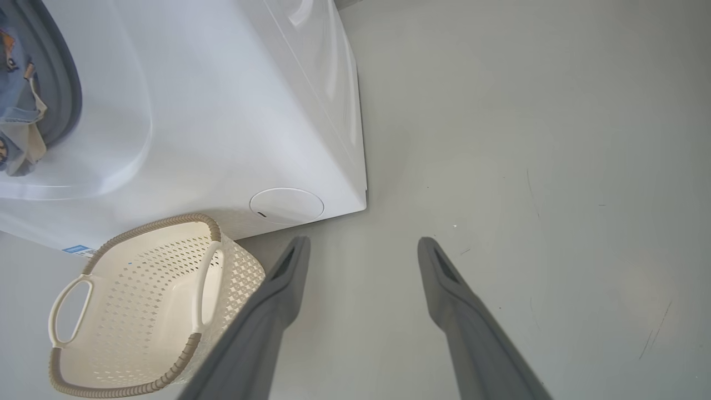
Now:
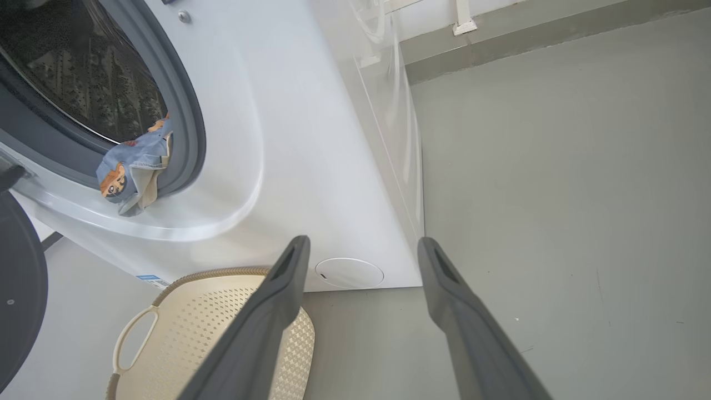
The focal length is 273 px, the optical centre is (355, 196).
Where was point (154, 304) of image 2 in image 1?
[85, 273]
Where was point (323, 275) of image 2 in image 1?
[261, 214]
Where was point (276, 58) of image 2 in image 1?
out of view
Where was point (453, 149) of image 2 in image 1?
[390, 73]
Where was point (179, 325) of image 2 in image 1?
[119, 290]
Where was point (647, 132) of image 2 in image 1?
[573, 34]
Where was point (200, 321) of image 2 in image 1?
[144, 284]
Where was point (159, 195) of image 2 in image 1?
[47, 145]
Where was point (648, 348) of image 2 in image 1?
[571, 231]
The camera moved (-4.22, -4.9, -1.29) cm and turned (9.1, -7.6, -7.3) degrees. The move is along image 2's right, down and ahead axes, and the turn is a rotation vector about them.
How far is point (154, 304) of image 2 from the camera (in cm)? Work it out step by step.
Match in image 1: (85, 273)
Lens distortion: too large to triangulate
Depth by eye ≈ 46.2 cm
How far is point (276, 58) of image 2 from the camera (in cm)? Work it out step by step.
Match in image 1: out of view, so can't triangulate
Depth by eye ≈ 18.9 cm
